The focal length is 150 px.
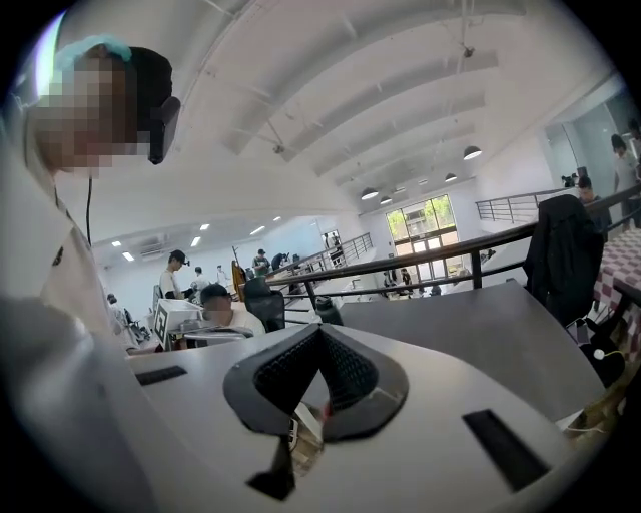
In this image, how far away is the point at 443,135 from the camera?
3.041 metres

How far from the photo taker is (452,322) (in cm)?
51.9

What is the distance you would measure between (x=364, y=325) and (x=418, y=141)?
17.435ft

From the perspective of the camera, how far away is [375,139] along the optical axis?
3.328m

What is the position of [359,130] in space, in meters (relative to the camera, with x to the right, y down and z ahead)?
(0.912, -2.964, 2.987)

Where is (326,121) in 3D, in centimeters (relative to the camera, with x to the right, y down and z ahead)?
(10.1, -270.7, 251.1)

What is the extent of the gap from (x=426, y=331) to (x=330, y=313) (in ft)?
1.553

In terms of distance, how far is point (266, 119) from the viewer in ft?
6.803

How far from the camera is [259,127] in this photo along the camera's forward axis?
220.2cm

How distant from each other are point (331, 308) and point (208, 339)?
676 millimetres

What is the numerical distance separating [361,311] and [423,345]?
0.464 meters

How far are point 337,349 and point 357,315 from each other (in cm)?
89.3

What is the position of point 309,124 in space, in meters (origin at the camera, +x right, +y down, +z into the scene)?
(-0.224, -2.624, 2.514)

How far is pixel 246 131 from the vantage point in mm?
2171

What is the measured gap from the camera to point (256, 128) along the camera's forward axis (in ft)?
7.236

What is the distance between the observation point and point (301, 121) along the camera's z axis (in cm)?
239.3

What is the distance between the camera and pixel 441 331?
506 mm
